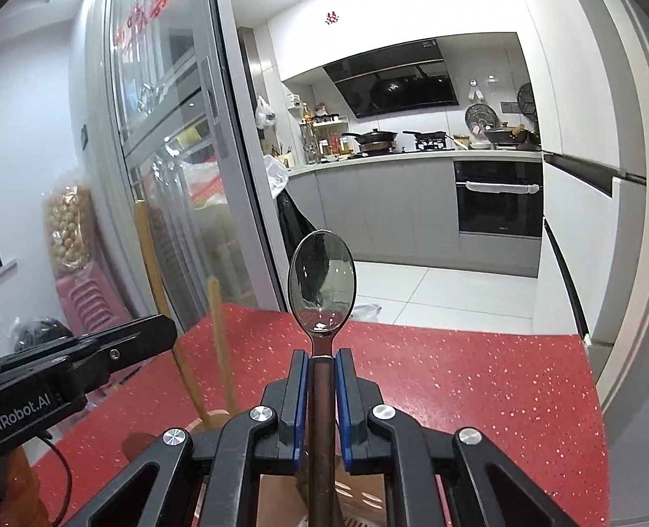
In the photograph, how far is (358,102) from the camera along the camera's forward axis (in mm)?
2147

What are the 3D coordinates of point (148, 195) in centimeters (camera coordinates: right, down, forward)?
(-61.8, -25.4, 84.8)

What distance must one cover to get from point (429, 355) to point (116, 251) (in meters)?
1.32

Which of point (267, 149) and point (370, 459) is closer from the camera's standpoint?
point (370, 459)

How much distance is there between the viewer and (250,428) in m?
0.07

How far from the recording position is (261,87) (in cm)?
216.0

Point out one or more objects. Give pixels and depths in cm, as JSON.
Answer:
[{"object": "holder", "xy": [364, 517], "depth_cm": 16.6}, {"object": "chopstick", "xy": [152, 268], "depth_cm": 12.8}, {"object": "metal spoon", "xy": [321, 282], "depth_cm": 13.1}]

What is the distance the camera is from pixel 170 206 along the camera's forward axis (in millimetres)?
752

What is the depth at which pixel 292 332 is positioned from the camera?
512 millimetres

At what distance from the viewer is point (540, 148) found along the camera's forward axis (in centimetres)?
127.2

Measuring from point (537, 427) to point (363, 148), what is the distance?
212.9 cm

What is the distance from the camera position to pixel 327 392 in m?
0.10

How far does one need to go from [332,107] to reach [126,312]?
2287mm

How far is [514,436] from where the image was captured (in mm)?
215

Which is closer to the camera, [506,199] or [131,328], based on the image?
[131,328]

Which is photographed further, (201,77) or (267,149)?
(267,149)

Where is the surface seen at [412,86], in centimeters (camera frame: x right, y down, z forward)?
(69.3, -140.5, 185.0)

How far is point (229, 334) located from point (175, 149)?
492 millimetres
